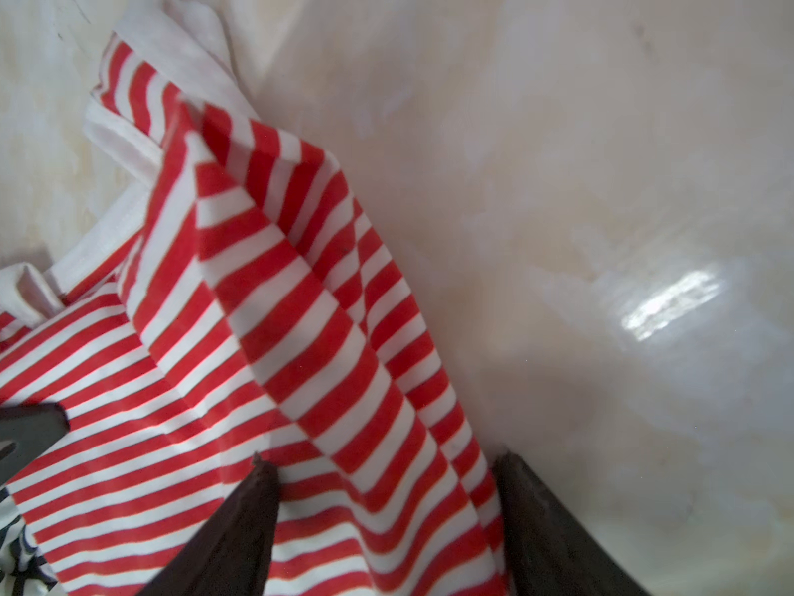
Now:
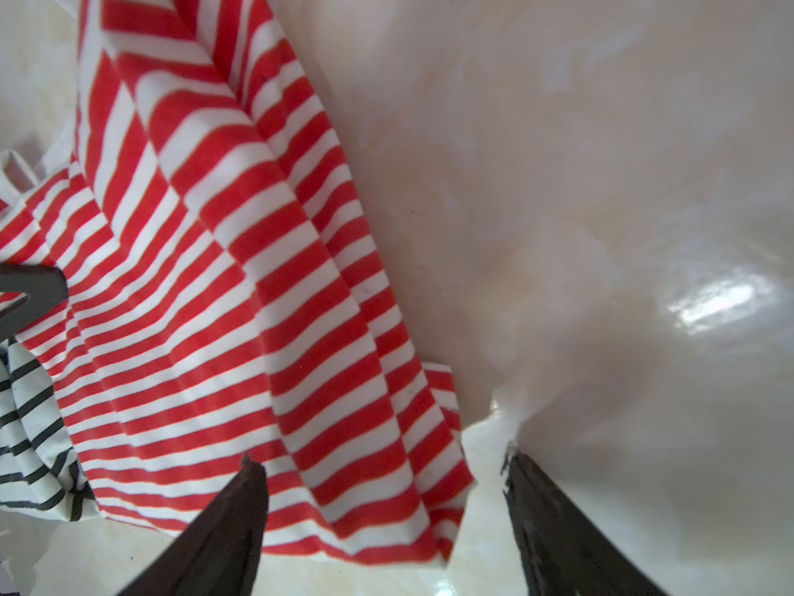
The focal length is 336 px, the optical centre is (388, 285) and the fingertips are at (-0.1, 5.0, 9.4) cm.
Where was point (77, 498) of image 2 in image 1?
[20, 579]
